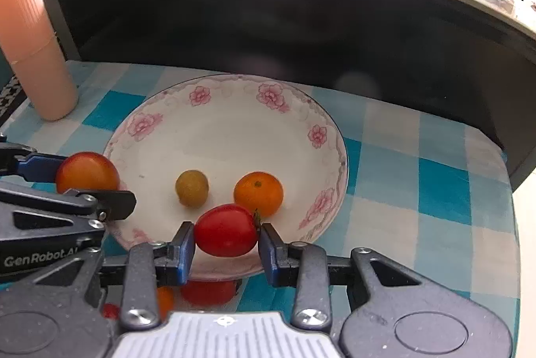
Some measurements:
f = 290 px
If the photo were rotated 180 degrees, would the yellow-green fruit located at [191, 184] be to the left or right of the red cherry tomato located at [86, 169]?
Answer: left
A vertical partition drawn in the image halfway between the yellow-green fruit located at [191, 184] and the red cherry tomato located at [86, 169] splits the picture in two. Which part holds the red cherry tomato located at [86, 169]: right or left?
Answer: left
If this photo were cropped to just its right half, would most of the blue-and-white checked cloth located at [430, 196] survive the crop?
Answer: yes
